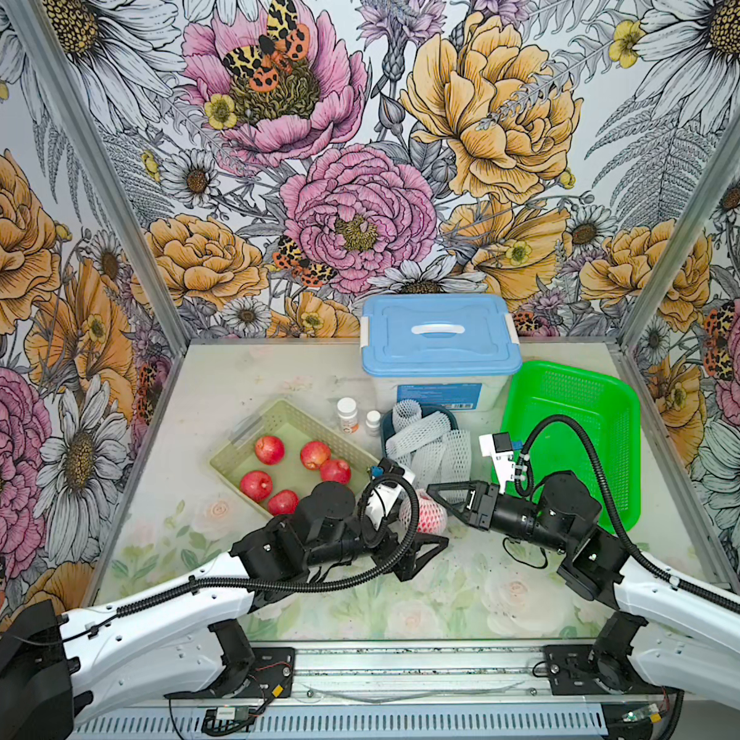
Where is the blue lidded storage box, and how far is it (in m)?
(457, 351), 0.976 m
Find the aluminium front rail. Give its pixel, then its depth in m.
(484, 691), 0.740 m
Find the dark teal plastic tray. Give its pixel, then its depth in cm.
(387, 425), 100.3 cm
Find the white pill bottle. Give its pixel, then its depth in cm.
(346, 406), 101.7 cm
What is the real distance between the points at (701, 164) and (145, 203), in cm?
113.1
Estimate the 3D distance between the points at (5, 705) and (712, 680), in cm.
73.8
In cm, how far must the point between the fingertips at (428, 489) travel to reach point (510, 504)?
12.3
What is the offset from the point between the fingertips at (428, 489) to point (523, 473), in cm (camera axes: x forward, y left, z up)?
-1.6, -14.0, 2.7
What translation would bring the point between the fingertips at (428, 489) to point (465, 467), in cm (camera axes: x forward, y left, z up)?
17.7, -8.6, 0.2
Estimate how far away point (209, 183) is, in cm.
95.3
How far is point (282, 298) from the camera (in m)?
1.187
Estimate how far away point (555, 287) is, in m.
1.162
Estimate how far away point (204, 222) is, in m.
1.022
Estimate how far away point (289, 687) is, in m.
0.736
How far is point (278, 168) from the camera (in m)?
0.936
